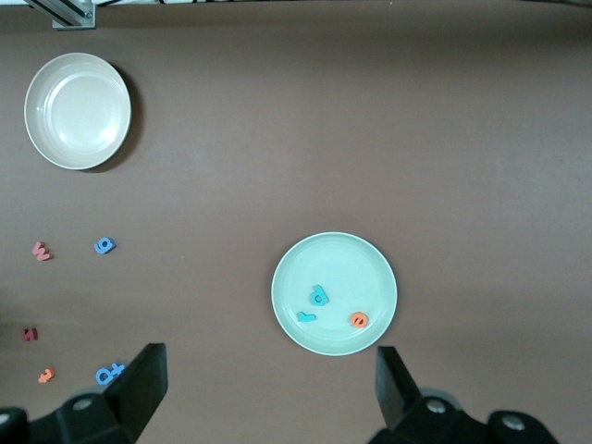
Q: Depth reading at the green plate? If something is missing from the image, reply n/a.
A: Roughly 582 mm.
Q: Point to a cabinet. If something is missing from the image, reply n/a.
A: n/a
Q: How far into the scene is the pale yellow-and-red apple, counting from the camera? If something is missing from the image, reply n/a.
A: n/a
